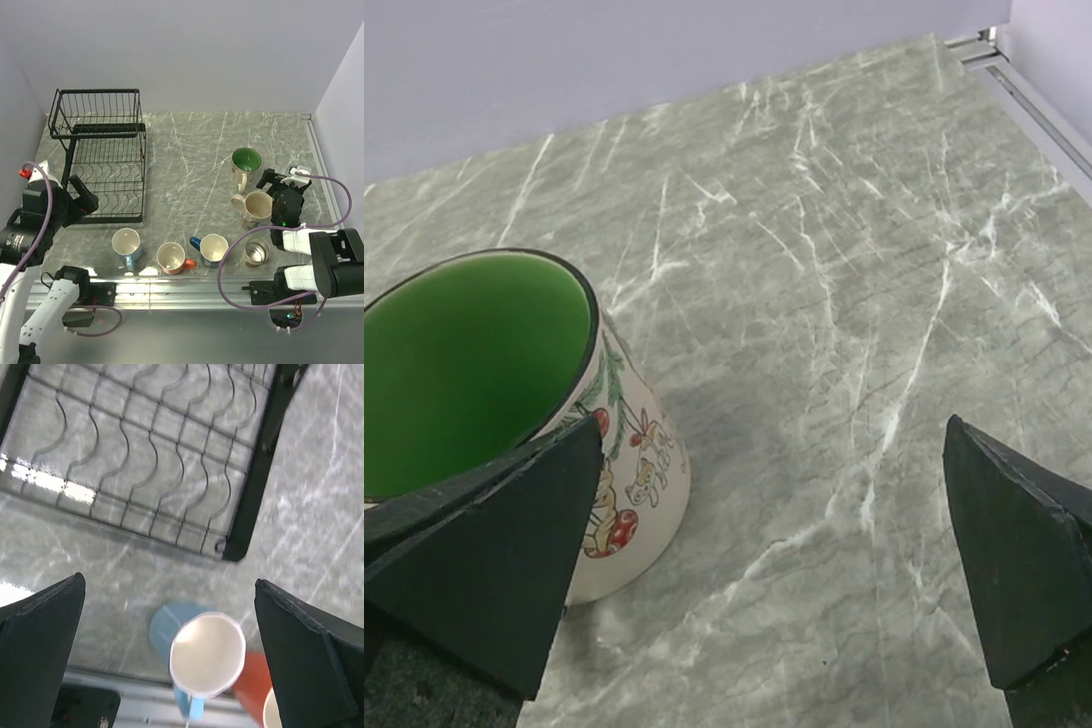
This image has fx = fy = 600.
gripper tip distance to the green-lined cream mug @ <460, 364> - 15.1 centimeters
